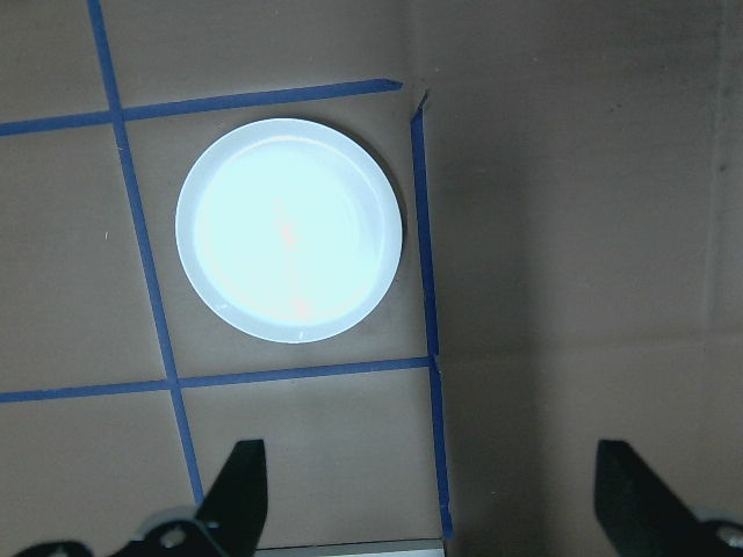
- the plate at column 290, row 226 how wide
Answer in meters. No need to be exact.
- Around 0.19 m, I'd say.
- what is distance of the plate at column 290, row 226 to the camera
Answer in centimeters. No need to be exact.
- Approximately 45 cm.
